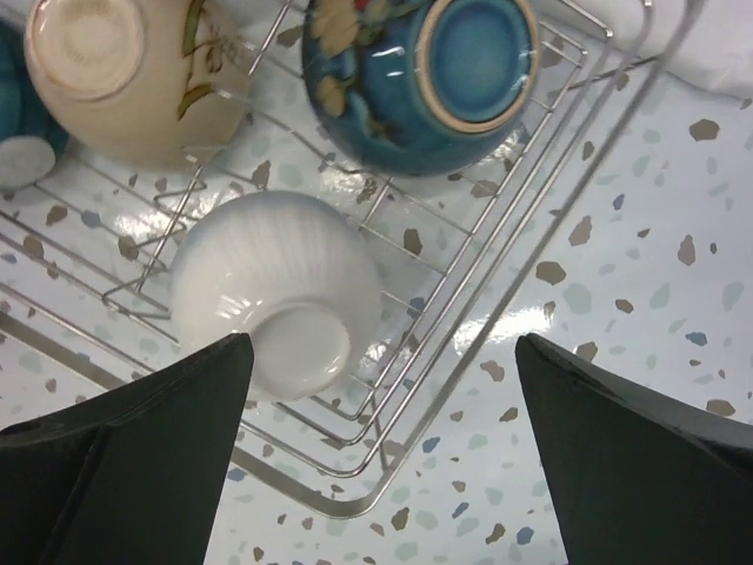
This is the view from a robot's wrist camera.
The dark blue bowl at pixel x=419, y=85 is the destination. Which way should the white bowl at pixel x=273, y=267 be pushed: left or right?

right

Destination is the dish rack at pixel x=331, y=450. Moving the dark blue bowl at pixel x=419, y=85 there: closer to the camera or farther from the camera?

farther

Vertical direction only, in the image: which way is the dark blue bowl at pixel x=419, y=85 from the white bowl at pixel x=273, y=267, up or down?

up

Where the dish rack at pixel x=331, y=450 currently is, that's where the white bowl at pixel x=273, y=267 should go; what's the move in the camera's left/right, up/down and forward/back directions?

1.0 cm to the right; 13.1 cm down; 13.6 cm forward

